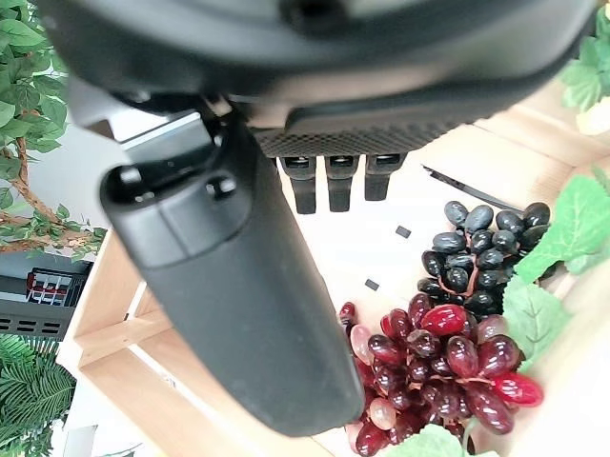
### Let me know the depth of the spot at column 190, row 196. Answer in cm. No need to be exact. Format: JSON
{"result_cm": 5}

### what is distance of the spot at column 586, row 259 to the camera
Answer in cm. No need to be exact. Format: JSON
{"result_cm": 18}

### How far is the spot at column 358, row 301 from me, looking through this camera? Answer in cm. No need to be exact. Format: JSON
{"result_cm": 28}

